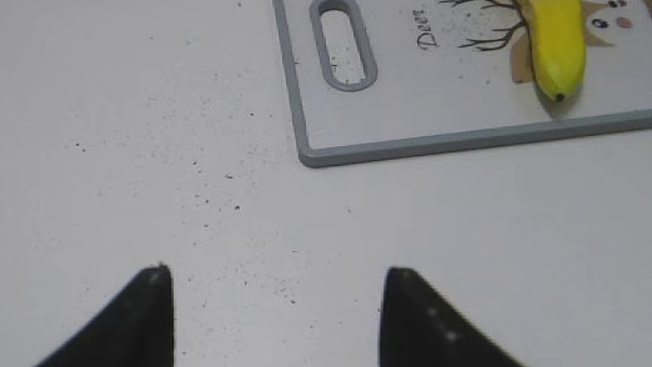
Question: fingertips to the yellow banana located at (537, 8), forward component along the gripper's axis only?
Options: 0.659 m | 2.302 m | 0.353 m | 1.232 m
Answer: 0.353 m

Question: In this image, how far are the gripper's fingertips from the white cutting board located at (387, 126)?
Options: 0.121 m | 0.316 m | 0.195 m
Answer: 0.316 m

Question: To line the hand up with the yellow banana located at (537, 8), how far left or right, and how far up or down?
Options: left by 0.191 m and up by 0.012 m | right by 0.191 m and up by 0.012 m
Answer: right by 0.191 m and up by 0.012 m

